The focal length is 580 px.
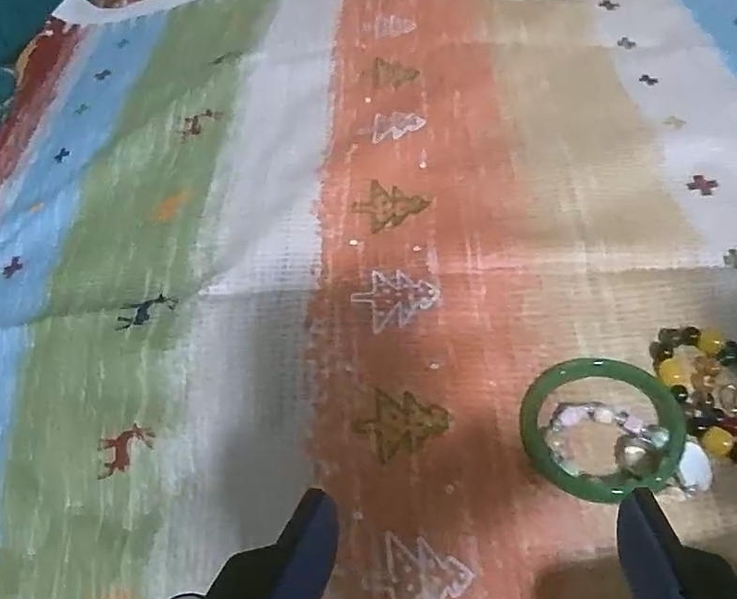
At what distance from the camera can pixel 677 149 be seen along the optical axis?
1.080ft

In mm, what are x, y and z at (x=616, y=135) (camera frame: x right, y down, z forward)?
(156, -110, 341)

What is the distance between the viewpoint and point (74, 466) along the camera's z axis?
261 mm

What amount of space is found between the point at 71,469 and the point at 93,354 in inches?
2.57

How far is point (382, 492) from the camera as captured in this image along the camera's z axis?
0.757ft

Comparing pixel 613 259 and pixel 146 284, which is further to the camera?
pixel 146 284

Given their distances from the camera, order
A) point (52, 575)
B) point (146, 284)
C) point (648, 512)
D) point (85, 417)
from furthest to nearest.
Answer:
point (146, 284)
point (85, 417)
point (52, 575)
point (648, 512)

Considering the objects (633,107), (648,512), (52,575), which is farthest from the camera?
(633,107)

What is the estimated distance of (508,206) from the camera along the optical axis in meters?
0.316

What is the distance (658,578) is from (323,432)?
0.184 meters

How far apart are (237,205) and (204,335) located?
0.091 meters

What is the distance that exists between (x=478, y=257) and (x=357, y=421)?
0.108 meters

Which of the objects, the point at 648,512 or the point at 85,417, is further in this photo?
the point at 85,417

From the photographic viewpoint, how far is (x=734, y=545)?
0.195 meters

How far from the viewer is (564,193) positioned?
0.317 meters

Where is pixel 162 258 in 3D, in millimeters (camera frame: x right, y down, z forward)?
(-123, -26, 329)

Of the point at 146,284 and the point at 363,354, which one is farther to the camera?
the point at 146,284

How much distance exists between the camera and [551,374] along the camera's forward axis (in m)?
0.254

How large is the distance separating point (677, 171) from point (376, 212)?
0.614 ft

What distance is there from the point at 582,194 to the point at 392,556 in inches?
8.84

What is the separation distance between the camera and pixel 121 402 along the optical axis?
0.277 m

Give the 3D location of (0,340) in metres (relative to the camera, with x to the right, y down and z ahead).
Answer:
(-0.240, 0.019, 0.319)

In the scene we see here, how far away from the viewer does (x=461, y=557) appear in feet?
0.690
